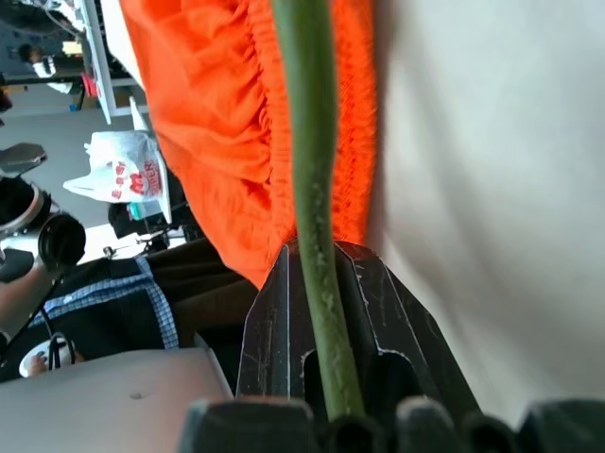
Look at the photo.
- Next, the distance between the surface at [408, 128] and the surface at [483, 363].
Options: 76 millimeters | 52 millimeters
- 76 millimeters
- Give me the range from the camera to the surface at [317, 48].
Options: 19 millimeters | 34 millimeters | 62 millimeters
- 62 millimeters
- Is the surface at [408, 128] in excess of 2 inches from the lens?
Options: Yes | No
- Yes
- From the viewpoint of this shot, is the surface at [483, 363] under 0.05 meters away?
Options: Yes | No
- No
